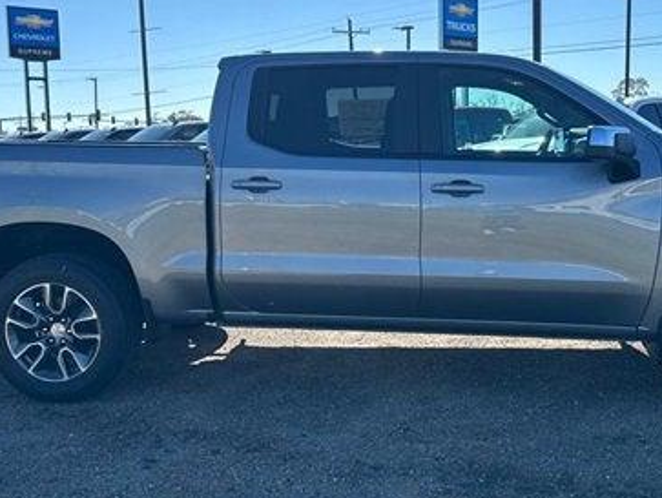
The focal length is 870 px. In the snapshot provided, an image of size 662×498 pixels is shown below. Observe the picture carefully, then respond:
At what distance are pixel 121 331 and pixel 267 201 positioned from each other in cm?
115

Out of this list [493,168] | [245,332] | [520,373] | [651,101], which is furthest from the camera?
[651,101]

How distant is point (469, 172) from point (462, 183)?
0.24ft

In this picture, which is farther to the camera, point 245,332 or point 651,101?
point 651,101

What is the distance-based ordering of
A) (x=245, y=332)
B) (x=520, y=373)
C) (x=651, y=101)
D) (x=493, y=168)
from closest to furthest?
(x=493, y=168), (x=520, y=373), (x=245, y=332), (x=651, y=101)

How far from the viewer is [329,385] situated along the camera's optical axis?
5384 millimetres

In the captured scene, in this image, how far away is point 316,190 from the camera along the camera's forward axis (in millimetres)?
4738

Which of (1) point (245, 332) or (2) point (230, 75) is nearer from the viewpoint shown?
(2) point (230, 75)

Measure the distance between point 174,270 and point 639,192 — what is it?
102 inches

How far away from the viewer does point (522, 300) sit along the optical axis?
463 cm

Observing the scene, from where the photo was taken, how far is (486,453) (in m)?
4.27

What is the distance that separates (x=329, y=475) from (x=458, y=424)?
90 cm

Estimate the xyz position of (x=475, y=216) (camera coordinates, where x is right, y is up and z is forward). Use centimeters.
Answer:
(77, 18, 459)

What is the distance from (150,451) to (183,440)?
19 cm

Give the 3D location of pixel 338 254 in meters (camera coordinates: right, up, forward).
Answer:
(0.04, -0.03, 4.78)

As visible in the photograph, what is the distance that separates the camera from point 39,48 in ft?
128

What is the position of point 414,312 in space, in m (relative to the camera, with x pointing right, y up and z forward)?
(0.47, -0.35, 4.83)

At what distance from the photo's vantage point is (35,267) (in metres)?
5.15

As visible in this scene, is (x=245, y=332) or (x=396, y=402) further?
(x=245, y=332)

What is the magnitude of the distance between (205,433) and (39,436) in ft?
2.84

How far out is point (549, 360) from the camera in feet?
18.9

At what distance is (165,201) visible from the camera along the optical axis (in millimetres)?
4912

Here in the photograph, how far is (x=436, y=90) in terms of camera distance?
15.6ft
